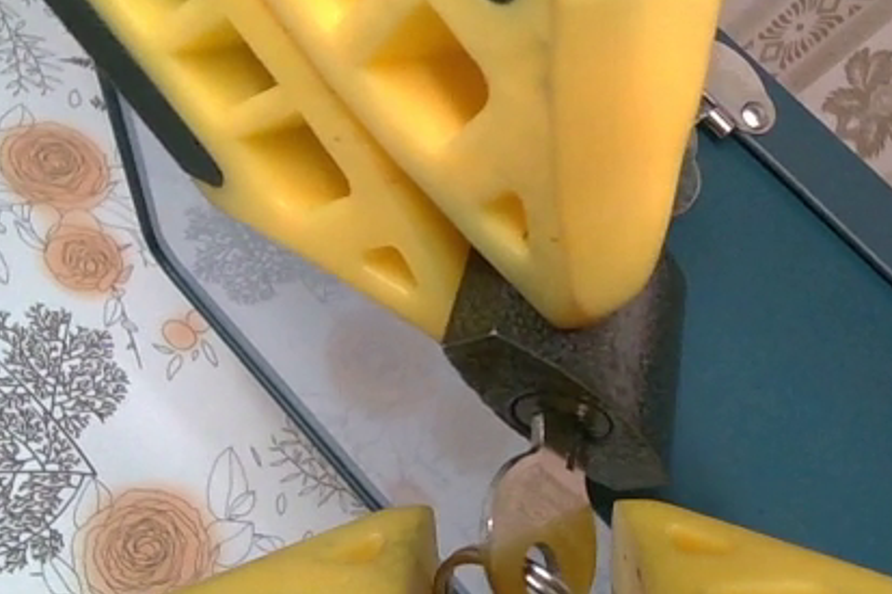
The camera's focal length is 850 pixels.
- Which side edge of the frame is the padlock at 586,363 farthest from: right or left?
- Left.
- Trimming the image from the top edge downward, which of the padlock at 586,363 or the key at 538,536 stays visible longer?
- The key.
